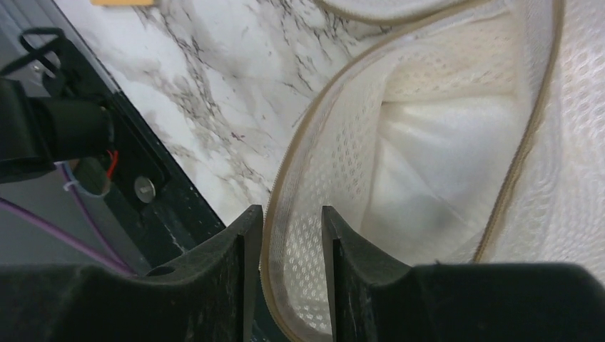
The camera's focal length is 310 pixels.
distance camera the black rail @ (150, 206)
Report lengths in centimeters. 34.0
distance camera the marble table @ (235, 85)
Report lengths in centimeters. 26.6
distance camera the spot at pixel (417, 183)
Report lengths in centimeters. 17.7
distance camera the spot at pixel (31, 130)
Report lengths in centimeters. 24.5
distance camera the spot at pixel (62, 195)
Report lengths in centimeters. 40.2
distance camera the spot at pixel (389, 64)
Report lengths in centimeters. 15.8
